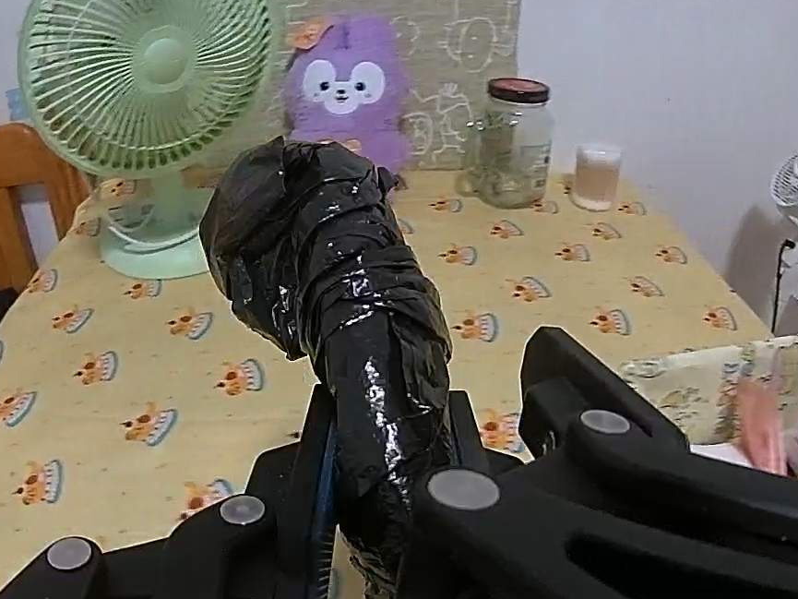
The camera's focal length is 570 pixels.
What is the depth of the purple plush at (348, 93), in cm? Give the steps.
True span ≈ 14.0 cm
Endpoints: (284, 95), (406, 93)
Span in pixels = √((406 - 284)² + (95 - 93)²) = 122 px
Distance = focal length × true span / span in pixels = 570 × 14.0 / 122 = 65.4 cm
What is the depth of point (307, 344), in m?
0.11
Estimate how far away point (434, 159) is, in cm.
75.1
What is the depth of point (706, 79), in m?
0.71
